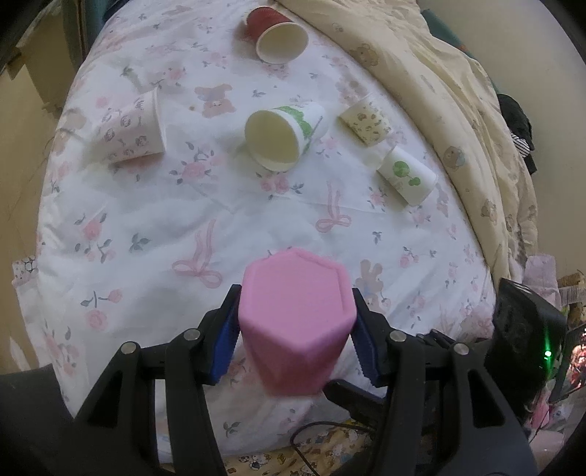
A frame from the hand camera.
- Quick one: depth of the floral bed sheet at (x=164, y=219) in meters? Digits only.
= 0.189
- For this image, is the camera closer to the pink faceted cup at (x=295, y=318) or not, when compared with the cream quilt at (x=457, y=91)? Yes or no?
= Yes.
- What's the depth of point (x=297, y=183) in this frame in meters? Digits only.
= 0.262
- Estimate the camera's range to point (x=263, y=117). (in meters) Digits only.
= 0.199
